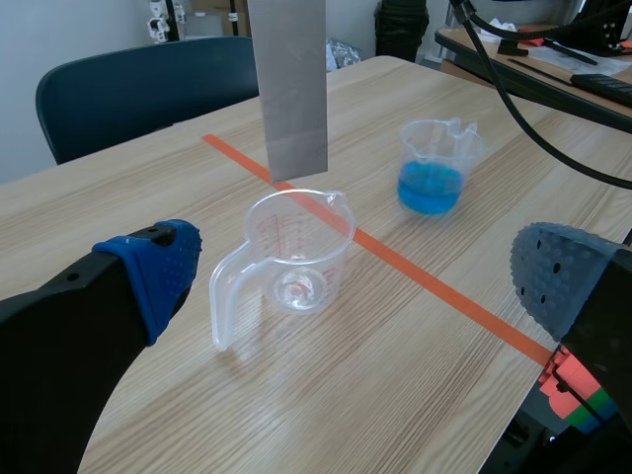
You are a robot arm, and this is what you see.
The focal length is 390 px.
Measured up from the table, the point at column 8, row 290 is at 0.000 metres.
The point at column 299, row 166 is 0.155 metres above the table.
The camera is 0.297 metres above the table.
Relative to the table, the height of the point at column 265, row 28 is 0.241 metres.
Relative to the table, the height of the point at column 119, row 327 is 0.225 metres.
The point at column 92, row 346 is 0.229 metres above the table.
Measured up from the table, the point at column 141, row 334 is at 0.215 metres.
